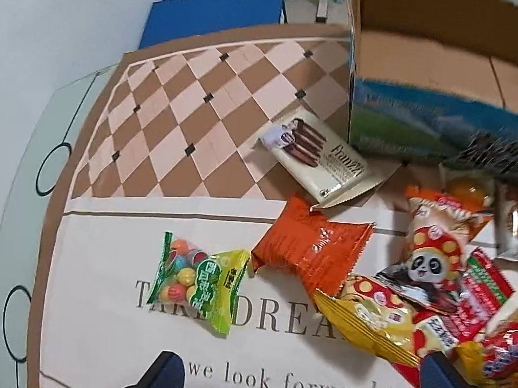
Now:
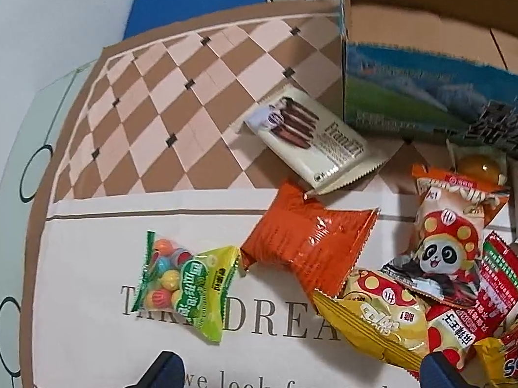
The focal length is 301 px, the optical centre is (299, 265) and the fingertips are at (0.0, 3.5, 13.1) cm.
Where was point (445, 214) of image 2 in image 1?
[432, 229]
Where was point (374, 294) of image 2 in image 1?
[367, 297]
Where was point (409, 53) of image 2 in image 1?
[407, 89]
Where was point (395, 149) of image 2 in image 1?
[393, 170]
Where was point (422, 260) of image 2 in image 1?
[411, 270]
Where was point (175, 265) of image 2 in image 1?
[191, 263]
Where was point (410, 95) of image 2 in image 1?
[408, 124]
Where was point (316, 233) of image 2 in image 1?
[319, 242]
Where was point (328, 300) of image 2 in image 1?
[327, 299]
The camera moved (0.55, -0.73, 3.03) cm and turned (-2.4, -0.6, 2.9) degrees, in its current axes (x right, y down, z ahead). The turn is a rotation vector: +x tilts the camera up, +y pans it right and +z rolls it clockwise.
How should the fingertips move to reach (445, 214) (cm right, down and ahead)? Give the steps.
Match in image 1: (432, 229)
Lens distortion: too large to triangulate
Depth by eye ≈ 19.6 cm
Right of the camera ≈ 10.5 cm
Down from the camera ≈ -3.7 cm
From the fingertips = (right, down, depth) - fingertips = (10.5, -3.7, 19.6) - (0.0, 3.5, 13.1) = (10.5, -7.2, 6.5) cm
Between the fingers? no
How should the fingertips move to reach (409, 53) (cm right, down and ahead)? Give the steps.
Match in image 1: (407, 89)
Lens distortion: too large to triangulate
Depth by eye ≈ 13.9 cm
Right of the camera ≈ 6.6 cm
Down from the camera ≈ -12.8 cm
From the fingertips = (right, down, depth) - fingertips = (6.6, -12.8, 13.9) - (0.0, 3.5, 13.1) = (6.6, -16.3, 0.8) cm
Between the fingers? no
